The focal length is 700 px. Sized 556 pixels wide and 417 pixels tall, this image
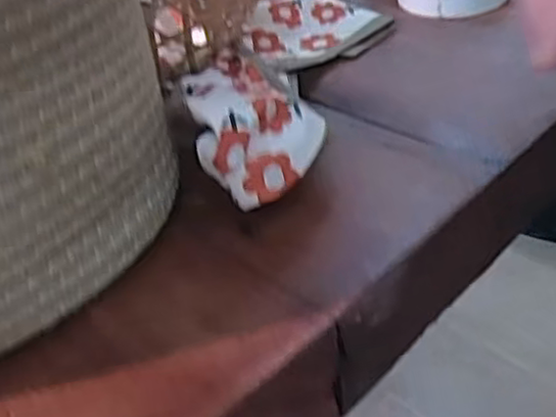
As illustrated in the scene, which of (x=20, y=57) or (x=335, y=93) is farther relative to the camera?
(x=335, y=93)

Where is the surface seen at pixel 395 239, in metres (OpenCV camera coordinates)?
(0.054, 0.014, 0.318)

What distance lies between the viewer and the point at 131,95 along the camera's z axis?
31.0 cm

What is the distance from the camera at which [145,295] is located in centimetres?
30.5

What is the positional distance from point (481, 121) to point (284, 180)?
0.142 metres

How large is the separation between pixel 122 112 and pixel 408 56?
241mm

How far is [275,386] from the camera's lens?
0.867ft

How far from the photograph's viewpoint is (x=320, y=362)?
0.278 m

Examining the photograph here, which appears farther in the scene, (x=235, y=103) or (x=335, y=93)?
(x=335, y=93)

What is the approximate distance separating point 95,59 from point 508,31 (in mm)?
319

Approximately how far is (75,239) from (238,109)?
0.286 feet

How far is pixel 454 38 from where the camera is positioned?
49.4 centimetres

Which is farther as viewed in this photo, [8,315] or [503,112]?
[503,112]

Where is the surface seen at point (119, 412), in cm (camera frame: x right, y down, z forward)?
(-5.6, 7.3, 25.8)

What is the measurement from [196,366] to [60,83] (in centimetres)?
11.8

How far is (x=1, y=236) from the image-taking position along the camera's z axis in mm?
266

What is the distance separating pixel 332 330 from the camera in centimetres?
27.9

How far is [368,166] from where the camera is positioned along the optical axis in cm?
37.1

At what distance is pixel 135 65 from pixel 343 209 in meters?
0.116

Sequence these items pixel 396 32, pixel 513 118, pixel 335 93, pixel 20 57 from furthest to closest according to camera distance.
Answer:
pixel 396 32 > pixel 335 93 > pixel 513 118 > pixel 20 57

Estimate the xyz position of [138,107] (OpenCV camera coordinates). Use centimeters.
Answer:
(-6.0, -4.4, 31.5)

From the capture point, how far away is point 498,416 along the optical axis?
118.3 cm

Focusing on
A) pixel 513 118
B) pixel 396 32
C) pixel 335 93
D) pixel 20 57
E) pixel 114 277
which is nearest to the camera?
pixel 20 57
